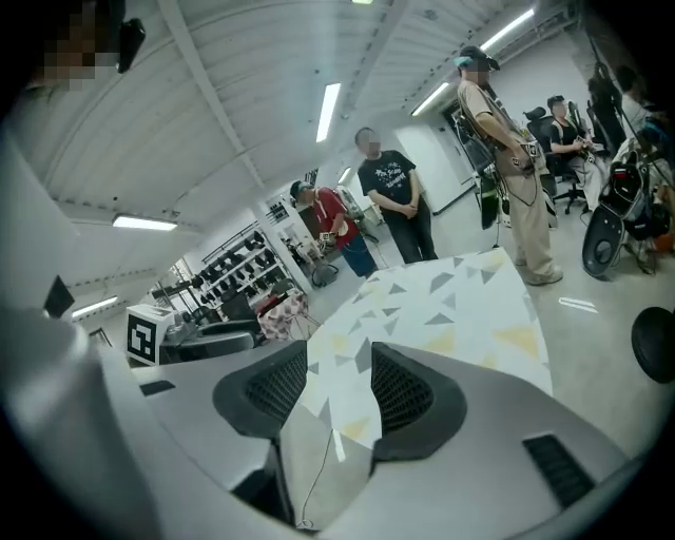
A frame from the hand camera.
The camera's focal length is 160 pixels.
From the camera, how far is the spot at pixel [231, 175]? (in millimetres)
I'd say 2569 millimetres.
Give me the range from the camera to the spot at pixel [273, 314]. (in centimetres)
Its depth is about 138.8 centimetres.
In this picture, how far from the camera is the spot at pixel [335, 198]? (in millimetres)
1539 millimetres.
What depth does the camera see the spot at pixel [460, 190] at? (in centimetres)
375.1 centimetres from the camera.
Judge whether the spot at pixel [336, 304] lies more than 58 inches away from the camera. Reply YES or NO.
YES
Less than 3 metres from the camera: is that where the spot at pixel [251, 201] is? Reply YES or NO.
NO
